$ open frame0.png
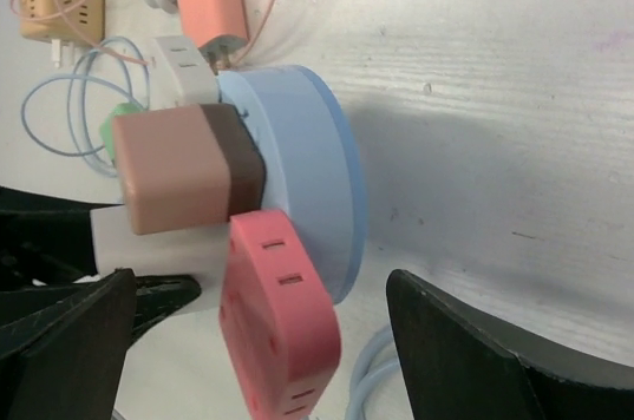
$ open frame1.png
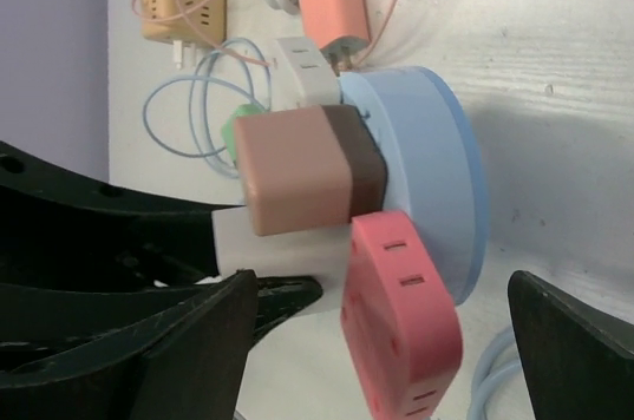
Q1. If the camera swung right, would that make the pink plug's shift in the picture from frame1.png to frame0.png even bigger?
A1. yes

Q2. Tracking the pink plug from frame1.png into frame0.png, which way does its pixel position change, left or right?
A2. left

